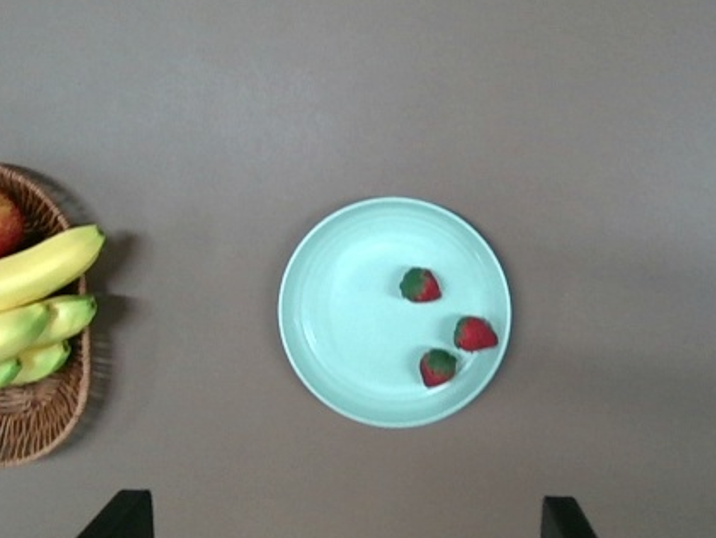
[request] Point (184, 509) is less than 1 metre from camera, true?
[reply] yes
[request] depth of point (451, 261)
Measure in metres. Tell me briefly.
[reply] It's about 0.570 metres away.
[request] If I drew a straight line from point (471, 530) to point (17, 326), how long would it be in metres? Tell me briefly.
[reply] I'd say 0.432 metres.
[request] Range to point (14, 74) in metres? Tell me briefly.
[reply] About 0.598 metres.
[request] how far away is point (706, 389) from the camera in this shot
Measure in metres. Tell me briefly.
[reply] Estimated at 0.565 metres.
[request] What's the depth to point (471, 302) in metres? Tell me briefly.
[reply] The camera is 0.571 metres from point (471, 302).
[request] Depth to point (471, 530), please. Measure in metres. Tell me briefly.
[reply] 0.606 metres.
